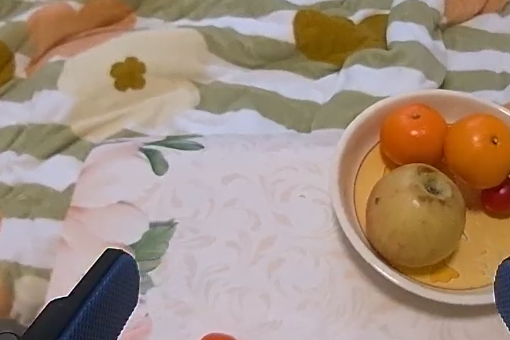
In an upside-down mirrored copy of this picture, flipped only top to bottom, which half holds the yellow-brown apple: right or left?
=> Right.
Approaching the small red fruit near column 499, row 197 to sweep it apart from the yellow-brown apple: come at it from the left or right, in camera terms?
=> Left.
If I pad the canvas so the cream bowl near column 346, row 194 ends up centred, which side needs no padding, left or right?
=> Left.
